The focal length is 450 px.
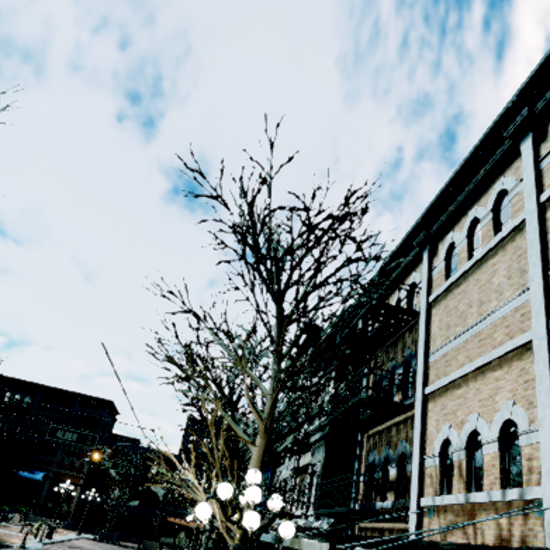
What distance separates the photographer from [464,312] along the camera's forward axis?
10.1m

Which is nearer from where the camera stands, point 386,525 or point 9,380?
point 386,525

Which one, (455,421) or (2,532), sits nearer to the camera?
(455,421)

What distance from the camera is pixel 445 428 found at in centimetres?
937

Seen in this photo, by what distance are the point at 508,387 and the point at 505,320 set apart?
4.36ft

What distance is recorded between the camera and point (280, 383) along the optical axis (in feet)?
25.5

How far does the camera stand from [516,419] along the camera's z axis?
7.37 m

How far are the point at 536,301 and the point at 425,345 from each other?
3.91m

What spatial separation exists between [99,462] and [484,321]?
16998 millimetres

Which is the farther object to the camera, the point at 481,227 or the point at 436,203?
the point at 436,203

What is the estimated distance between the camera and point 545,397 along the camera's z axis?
6739 mm

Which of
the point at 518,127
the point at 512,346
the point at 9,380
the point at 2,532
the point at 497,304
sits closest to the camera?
the point at 512,346

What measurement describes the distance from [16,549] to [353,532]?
18026 mm

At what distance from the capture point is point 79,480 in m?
40.5

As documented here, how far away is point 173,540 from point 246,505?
145ft

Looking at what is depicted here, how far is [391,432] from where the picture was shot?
11974 millimetres

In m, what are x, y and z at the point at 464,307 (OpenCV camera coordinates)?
(4.15, 0.80, 10.20)

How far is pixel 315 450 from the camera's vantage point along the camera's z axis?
18207mm

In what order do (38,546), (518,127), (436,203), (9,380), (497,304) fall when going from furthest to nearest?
1. (9,380)
2. (38,546)
3. (436,203)
4. (518,127)
5. (497,304)

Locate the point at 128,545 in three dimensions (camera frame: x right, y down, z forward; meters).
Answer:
(-12.71, 23.49, 35.62)

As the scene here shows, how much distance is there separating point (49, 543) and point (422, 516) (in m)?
25.6

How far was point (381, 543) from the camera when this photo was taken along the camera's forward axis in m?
10.5

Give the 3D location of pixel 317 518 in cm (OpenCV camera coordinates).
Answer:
(151, 889, 1545)
